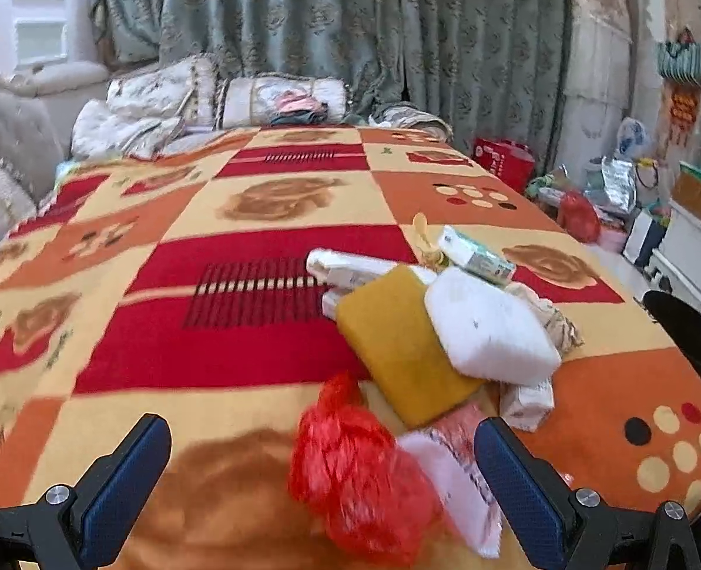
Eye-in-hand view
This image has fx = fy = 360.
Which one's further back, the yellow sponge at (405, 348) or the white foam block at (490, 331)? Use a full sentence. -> Of the yellow sponge at (405, 348) and the white foam block at (490, 331), the more distant from the viewpoint is the yellow sponge.
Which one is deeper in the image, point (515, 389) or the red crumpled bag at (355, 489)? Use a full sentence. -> Comparing point (515, 389) and the red crumpled bag at (355, 489), the more distant object is point (515, 389).
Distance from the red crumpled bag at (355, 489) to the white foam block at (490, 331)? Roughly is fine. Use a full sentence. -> The straight-line distance between the white foam block at (490, 331) and the red crumpled bag at (355, 489) is 10 cm.
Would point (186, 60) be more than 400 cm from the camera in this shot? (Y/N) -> N
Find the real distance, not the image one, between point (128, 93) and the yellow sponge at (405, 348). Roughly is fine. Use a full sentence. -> The direct distance between point (128, 93) and the yellow sponge at (405, 348) works out to 214 cm.
